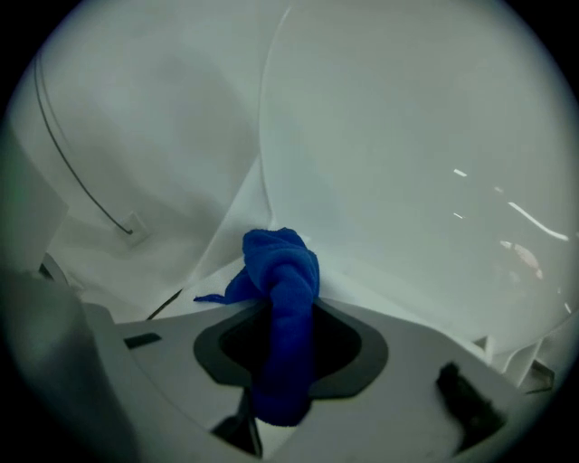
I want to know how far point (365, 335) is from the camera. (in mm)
about 48 millimetres
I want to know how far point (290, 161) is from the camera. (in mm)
about 115 millimetres
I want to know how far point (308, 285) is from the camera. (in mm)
about 96 millimetres
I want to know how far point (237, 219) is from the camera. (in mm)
about 161 millimetres
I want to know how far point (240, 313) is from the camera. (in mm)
about 68 millimetres
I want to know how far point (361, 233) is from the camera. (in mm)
about 106 millimetres
